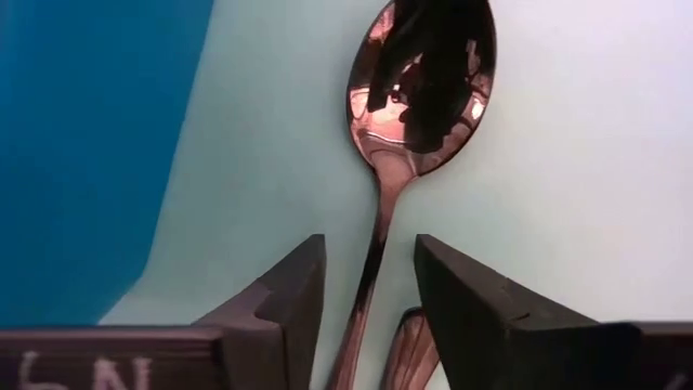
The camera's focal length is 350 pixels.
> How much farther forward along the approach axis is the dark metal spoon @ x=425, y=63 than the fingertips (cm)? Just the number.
0.8
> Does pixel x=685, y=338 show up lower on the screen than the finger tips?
yes
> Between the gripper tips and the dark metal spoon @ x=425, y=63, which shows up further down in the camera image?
the gripper tips
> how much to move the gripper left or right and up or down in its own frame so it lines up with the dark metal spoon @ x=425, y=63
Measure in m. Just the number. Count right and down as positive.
(+0.012, -0.055)
